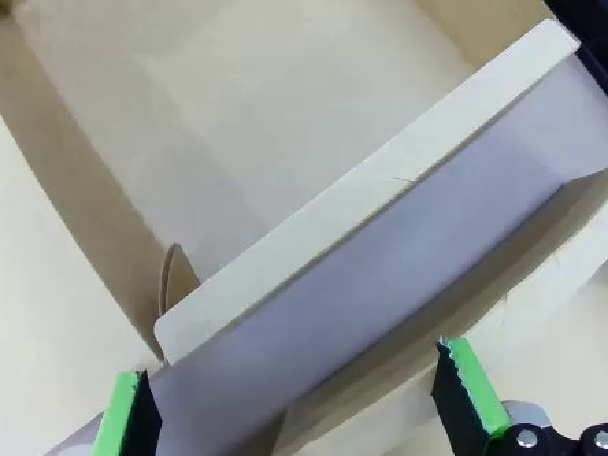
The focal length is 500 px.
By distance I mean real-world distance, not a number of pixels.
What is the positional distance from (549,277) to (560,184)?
11.0 cm

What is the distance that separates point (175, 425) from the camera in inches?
9.47

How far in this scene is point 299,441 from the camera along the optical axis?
16.2 cm

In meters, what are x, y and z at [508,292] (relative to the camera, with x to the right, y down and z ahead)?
(0.068, 0.021, 0.154)

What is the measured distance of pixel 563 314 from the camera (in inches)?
9.23

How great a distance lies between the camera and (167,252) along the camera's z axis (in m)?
0.246

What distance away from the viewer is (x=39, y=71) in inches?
10.08

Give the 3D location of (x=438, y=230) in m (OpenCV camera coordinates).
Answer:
(0.068, 0.001, 0.242)

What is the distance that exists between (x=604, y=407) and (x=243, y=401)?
200 mm

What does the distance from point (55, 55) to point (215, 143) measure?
0.119 metres

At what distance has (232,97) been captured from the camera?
9.92 inches

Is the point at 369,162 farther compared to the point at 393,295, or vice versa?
the point at 393,295

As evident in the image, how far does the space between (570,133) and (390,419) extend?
0.187 meters

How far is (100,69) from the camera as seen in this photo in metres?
0.257

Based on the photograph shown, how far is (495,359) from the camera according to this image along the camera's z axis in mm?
149

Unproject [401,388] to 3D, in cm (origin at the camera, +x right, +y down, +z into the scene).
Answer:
(3.2, 5.0, 15.0)

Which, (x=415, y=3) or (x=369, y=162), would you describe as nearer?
(x=369, y=162)

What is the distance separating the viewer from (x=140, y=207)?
250 mm

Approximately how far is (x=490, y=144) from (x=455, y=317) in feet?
0.360

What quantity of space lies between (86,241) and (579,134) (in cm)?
25.0

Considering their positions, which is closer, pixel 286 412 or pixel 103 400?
pixel 103 400
